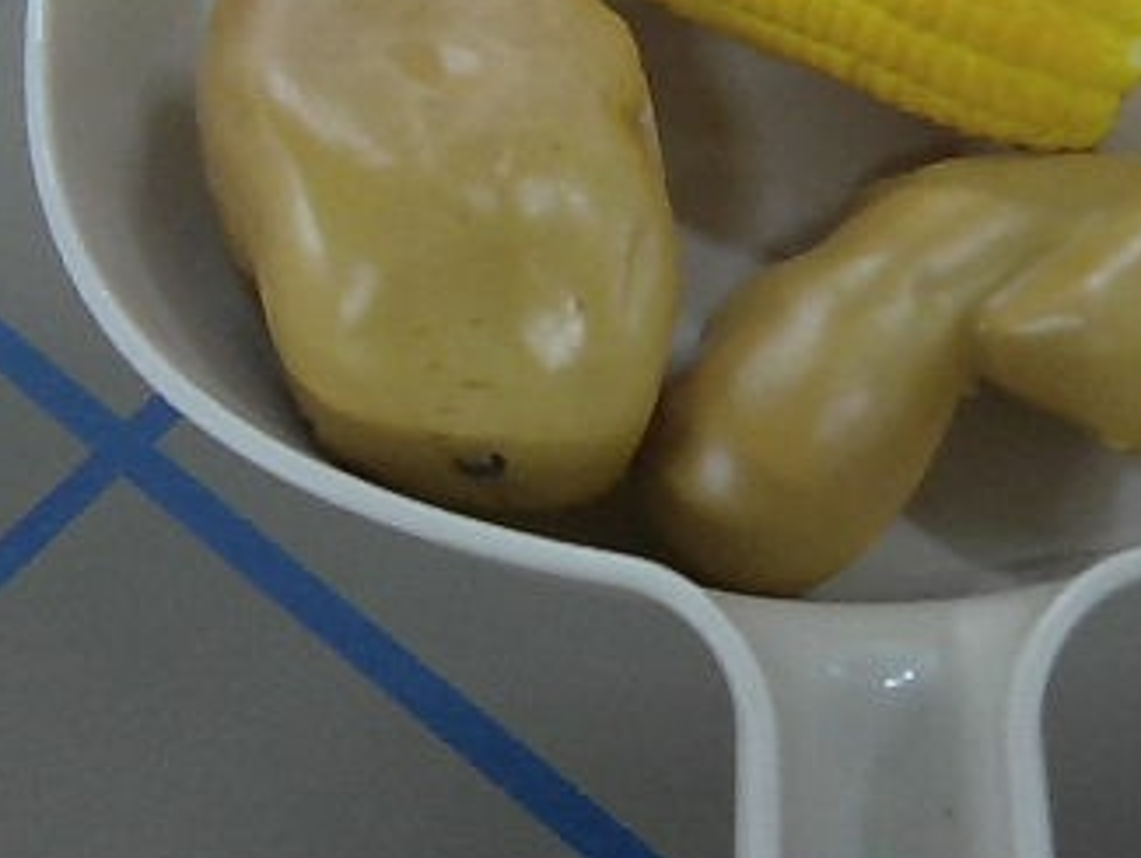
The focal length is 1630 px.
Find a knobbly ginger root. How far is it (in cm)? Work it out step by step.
Location: (1121, 292)
Edge pixels: (1037, 158), (1138, 449)
Span in the image = √((1138 - 1037)² + (449 - 158)²) = 308 px
True span ≈ 3.9 cm
Distance = focal length × true span / span in the image = 1630 × 3.9 / 308 = 20.6 cm
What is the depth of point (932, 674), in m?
0.152
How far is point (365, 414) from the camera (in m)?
0.177
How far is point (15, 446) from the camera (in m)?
0.403
